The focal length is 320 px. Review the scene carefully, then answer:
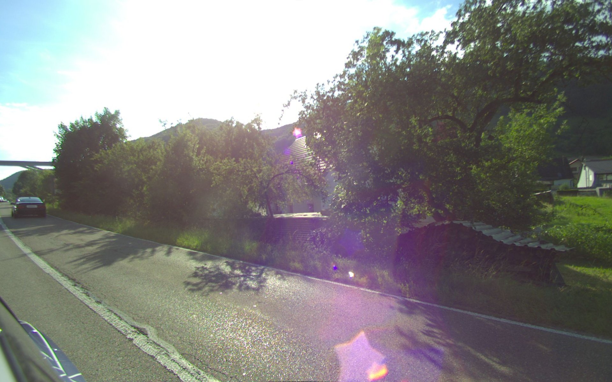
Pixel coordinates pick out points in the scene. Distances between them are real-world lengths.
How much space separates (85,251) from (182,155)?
7987mm

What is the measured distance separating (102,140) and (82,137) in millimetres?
1890

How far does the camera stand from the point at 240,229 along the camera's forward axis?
39.2 feet

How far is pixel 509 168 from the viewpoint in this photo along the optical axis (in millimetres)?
9474

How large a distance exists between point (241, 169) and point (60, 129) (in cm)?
2293

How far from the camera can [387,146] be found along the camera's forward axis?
283 inches

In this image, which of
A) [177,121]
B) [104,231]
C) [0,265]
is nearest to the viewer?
[0,265]

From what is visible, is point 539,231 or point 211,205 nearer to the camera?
point 539,231

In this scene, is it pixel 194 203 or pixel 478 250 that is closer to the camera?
pixel 478 250

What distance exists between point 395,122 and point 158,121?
62.4 ft

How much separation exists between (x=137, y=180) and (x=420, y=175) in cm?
2242

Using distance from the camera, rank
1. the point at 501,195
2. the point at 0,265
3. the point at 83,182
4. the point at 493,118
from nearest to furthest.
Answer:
the point at 0,265
the point at 501,195
the point at 493,118
the point at 83,182

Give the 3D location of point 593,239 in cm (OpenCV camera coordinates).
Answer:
(1039, 171, 1131)

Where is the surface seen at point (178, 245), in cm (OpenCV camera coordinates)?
(-362, 158, 937)

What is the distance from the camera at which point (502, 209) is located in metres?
8.38

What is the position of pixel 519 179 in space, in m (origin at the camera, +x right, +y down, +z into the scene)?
(6.05, -0.28, 8.80)

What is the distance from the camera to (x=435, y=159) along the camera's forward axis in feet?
22.2

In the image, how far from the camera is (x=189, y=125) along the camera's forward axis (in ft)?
72.1

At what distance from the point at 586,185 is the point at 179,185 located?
305 ft

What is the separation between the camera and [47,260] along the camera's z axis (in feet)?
23.9

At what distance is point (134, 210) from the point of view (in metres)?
22.9

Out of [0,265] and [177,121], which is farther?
[177,121]

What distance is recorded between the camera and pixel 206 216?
14040 mm
